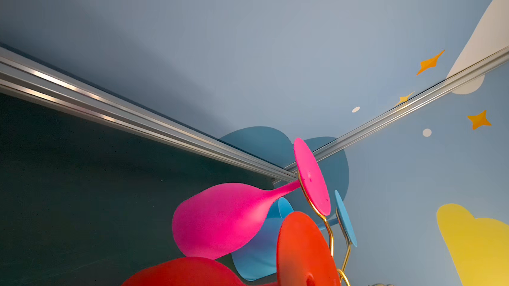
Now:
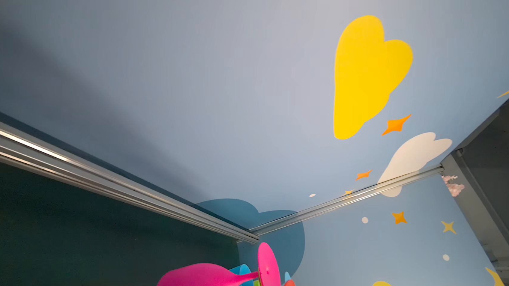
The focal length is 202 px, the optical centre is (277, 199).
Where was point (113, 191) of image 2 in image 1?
[111, 116]
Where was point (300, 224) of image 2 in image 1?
[341, 152]
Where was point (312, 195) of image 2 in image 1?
[356, 110]
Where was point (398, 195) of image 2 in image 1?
[477, 89]
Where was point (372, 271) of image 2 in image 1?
[436, 193]
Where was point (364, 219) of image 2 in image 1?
[426, 132]
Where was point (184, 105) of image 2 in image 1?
out of view
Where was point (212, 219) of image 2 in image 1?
[240, 154]
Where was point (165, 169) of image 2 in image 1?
[169, 88]
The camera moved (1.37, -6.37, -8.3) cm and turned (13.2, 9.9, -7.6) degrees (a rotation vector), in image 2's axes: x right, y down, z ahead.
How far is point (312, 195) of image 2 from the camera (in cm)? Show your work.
Match in image 1: (356, 110)
Lens distortion: small, but non-square pixels can throw off triangulation
Depth ~ 79.4 cm
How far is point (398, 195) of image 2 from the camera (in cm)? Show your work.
Match in image 1: (477, 89)
Lens distortion: small, but non-square pixels can throw off triangulation
Depth ~ 86.5 cm
